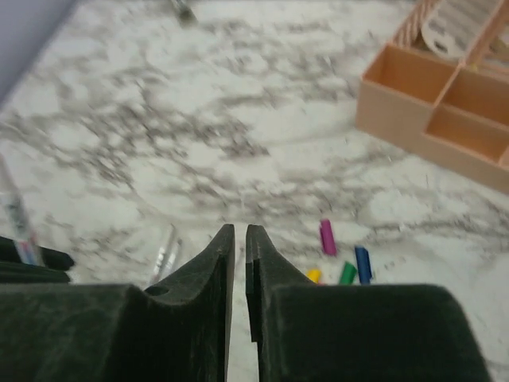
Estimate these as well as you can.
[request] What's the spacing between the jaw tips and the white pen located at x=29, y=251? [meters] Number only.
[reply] 0.147
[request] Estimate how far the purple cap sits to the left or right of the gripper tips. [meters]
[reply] right 0.089
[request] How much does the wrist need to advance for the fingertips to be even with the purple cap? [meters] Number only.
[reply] 0.112
